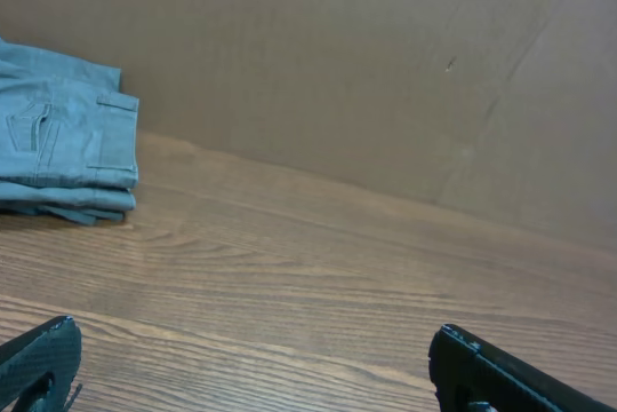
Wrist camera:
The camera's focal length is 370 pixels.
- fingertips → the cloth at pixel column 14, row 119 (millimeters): 403
